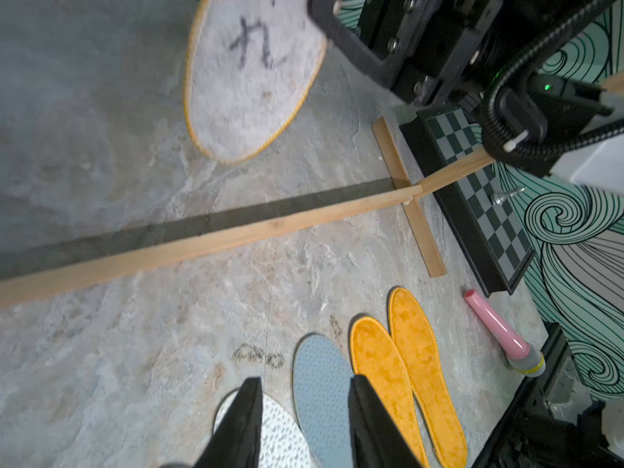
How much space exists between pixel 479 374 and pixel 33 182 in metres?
0.625

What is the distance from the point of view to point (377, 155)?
471 mm

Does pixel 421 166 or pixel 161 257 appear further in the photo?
pixel 421 166

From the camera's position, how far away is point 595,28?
0.507m

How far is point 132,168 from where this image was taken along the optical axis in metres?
0.258

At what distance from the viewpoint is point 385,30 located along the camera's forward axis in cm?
18.0

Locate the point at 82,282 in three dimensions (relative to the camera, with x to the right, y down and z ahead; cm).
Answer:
(-17.7, 3.5, 19.5)

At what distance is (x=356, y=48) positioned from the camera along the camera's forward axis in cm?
18.4

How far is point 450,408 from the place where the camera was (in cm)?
38.1

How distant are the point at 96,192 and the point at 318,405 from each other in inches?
11.83

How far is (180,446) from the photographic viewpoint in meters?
0.215

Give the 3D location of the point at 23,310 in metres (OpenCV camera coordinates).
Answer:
(-0.219, 0.054, 0.190)

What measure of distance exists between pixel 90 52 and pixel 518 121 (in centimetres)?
41.1

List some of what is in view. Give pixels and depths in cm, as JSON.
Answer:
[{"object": "shoe insoles", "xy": [250, 80], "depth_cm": 16.6}, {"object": "pink stick", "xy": [497, 328], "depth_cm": 47.1}]

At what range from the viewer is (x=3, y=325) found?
0.183 metres

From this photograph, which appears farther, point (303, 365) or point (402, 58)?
point (303, 365)

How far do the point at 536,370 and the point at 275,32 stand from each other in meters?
0.604

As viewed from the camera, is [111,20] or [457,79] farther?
[111,20]
